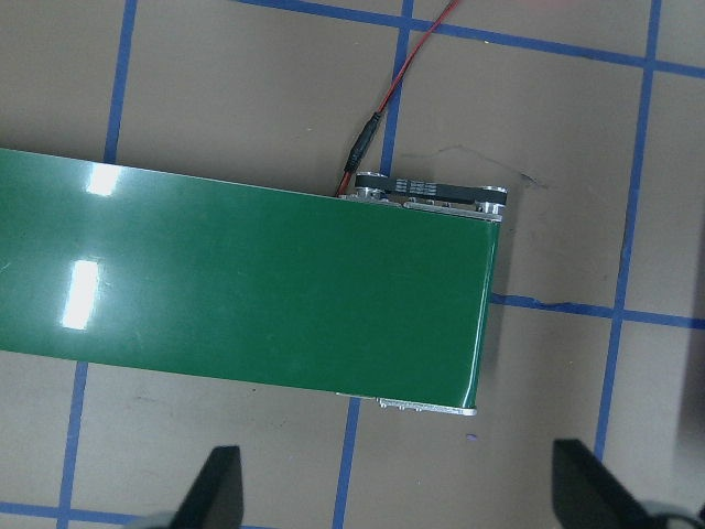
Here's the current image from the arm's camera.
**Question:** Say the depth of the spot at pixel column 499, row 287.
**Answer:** about 475 mm

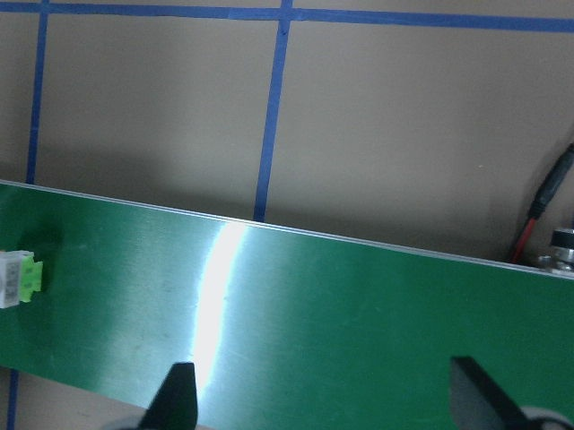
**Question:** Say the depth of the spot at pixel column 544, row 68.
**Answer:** about 303 mm

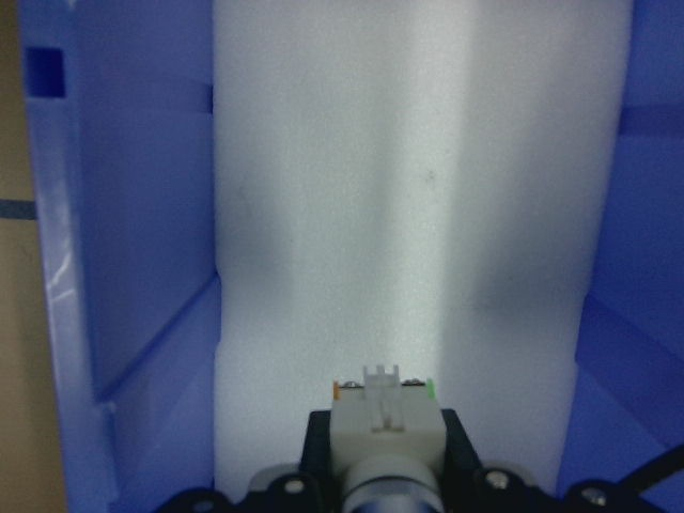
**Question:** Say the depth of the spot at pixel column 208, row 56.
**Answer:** about 217 mm

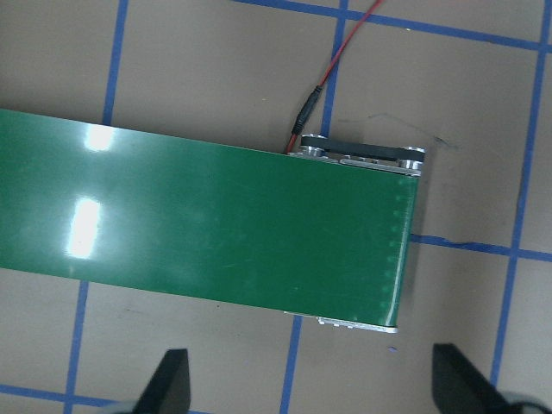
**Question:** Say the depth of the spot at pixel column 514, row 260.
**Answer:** about 464 mm

